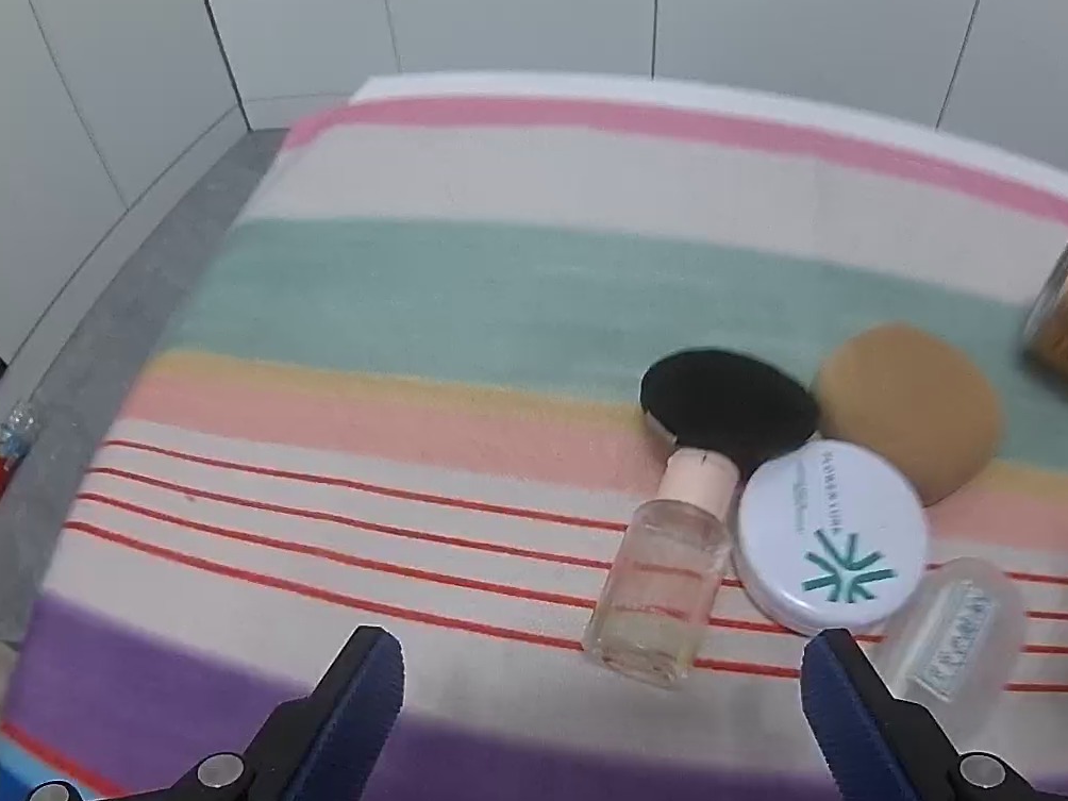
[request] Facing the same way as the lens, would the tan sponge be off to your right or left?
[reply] right
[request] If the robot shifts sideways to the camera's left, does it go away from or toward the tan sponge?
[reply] away from
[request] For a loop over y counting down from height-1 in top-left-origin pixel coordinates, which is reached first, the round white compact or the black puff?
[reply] the round white compact
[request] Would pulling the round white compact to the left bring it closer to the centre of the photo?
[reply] yes
